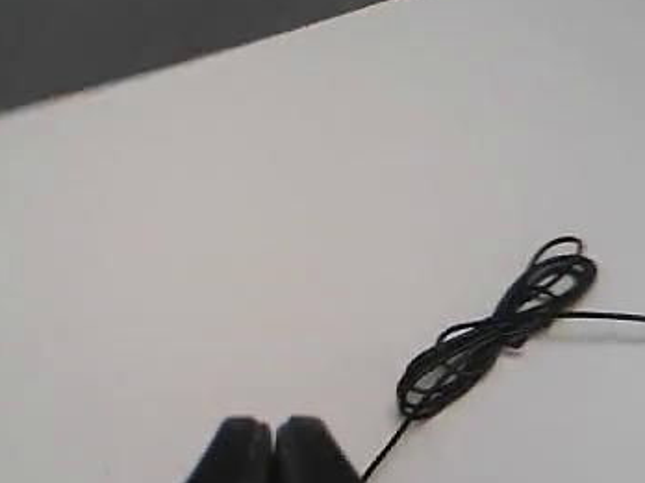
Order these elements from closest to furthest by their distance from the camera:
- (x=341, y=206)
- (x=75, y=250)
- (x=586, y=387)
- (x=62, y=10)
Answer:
1. (x=586, y=387)
2. (x=341, y=206)
3. (x=75, y=250)
4. (x=62, y=10)

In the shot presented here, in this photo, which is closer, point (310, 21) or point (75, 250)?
point (75, 250)

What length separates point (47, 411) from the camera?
0.49 m

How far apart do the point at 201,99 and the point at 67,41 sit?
64.0 cm

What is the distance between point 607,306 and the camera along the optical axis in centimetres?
44.1

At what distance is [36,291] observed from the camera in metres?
0.55

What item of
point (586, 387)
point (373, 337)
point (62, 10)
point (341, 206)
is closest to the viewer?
point (586, 387)

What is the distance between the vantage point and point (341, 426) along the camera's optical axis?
442 millimetres

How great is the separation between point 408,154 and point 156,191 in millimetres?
159

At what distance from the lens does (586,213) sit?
1.550 feet

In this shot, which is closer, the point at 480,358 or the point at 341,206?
the point at 480,358

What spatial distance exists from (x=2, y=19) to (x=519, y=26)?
78.6 cm

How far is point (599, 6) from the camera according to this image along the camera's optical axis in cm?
54.8

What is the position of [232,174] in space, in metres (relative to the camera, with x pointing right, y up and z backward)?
(-0.055, 0.041, -0.558)

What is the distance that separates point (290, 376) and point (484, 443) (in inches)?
4.09

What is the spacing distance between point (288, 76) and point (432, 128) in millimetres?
112

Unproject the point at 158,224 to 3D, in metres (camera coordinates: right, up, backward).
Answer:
(-0.100, 0.010, -0.552)

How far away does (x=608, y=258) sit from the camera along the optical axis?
0.46 meters

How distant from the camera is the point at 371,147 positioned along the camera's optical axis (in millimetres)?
539

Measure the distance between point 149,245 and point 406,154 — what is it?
16.2 centimetres

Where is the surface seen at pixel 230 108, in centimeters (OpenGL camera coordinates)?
(-6.0, 8.7, -59.3)

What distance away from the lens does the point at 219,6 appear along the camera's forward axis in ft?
3.82

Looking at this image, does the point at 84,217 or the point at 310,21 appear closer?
the point at 84,217
